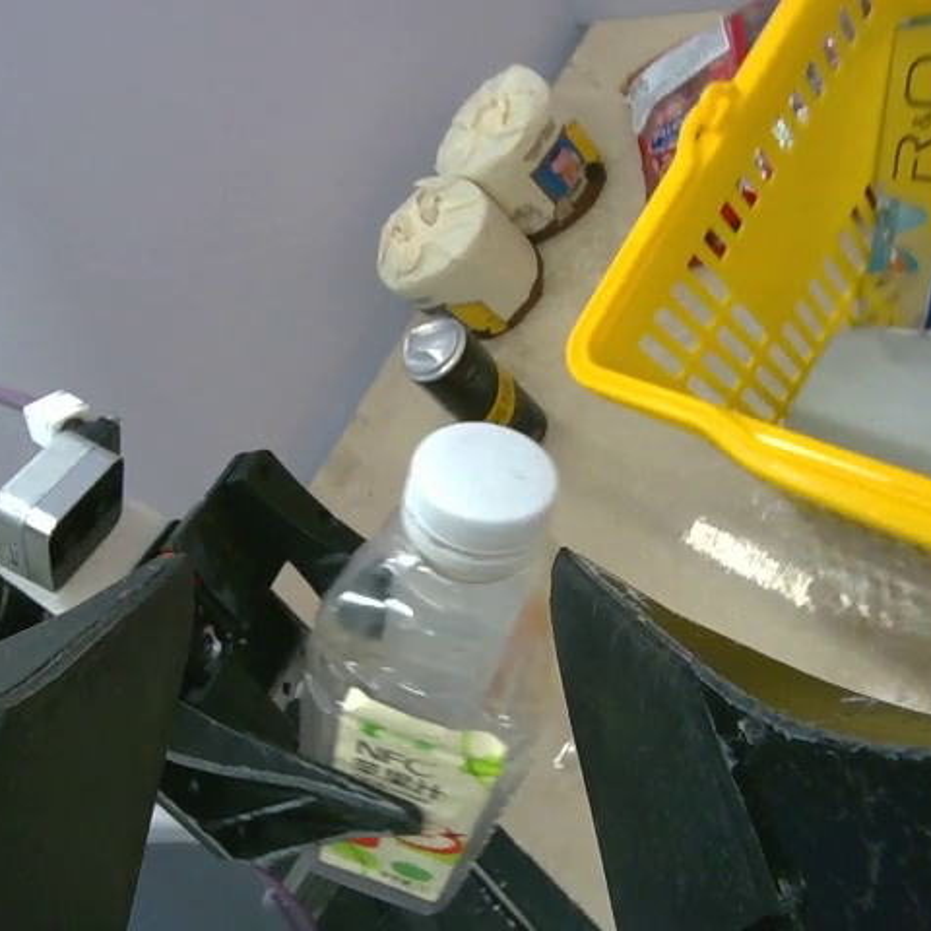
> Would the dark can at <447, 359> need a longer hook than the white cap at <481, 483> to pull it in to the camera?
yes
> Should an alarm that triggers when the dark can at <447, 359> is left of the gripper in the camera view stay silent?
yes
